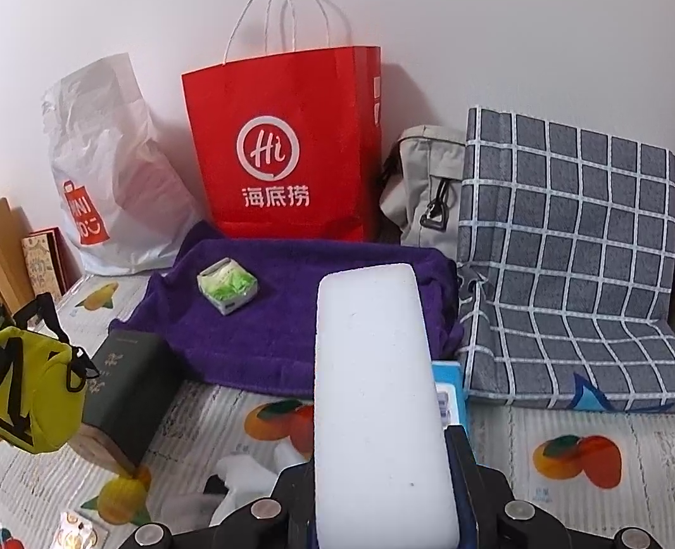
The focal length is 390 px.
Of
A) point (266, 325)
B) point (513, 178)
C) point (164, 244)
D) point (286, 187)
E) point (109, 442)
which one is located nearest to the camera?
point (109, 442)

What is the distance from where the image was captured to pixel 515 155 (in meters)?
0.359

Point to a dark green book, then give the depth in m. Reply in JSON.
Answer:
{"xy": [132, 386], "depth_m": 0.292}

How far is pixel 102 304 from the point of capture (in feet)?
1.651

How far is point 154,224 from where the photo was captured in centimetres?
50.9

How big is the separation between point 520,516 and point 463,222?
34.5 centimetres

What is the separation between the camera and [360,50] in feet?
1.310

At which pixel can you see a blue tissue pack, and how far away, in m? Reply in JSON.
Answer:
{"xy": [449, 386], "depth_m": 0.260}

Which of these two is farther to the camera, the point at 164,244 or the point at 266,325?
the point at 164,244

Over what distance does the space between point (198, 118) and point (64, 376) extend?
14.95 inches

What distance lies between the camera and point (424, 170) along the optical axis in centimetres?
45.3

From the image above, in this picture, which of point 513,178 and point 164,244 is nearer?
point 513,178

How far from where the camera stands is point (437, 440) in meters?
0.077

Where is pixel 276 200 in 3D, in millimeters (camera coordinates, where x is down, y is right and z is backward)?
(-97, -81, -503)

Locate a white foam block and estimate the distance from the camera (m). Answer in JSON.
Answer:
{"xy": [378, 399], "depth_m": 0.086}

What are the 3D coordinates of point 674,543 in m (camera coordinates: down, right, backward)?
(0.199, 0.257, -0.159)

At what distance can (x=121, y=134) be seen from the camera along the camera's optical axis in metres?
0.428

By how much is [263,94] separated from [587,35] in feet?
1.431

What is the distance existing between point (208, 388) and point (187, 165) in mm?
431

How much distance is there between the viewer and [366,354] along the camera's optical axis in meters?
0.096
